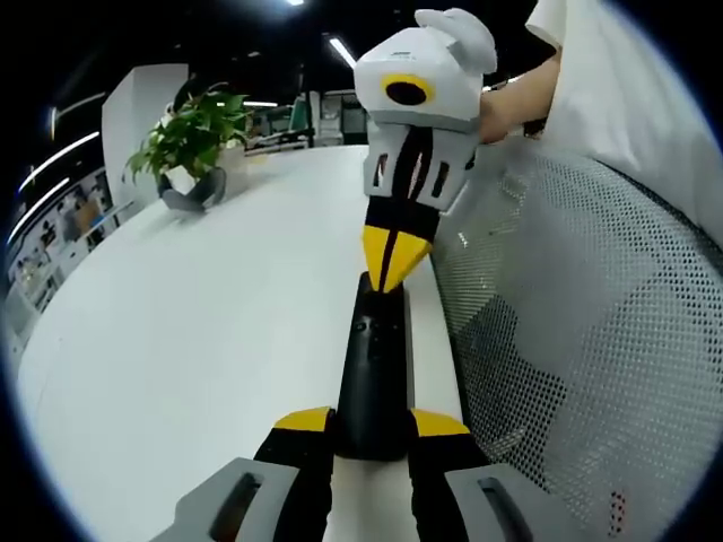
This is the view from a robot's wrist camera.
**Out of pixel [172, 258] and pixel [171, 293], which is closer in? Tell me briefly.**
From the camera's viewpoint, the closer of pixel [172, 258] and pixel [171, 293] is pixel [171, 293].

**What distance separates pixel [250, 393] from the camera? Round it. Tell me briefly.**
In this image, the depth of pixel [250, 393] is roughly 5 inches.

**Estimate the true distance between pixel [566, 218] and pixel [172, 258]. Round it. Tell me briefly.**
As the crow flies, pixel [566, 218] to pixel [172, 258] is 19 inches.

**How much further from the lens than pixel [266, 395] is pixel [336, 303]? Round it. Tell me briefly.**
The distance from the camera to pixel [336, 303] exceeds that to pixel [266, 395] by 3 inches.

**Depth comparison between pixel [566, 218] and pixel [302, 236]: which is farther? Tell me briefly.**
Between pixel [566, 218] and pixel [302, 236], the more distant from the lens is pixel [302, 236].

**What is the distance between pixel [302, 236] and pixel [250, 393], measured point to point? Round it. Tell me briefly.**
A string stretched from pixel [302, 236] to pixel [250, 393] would measure 8 inches.

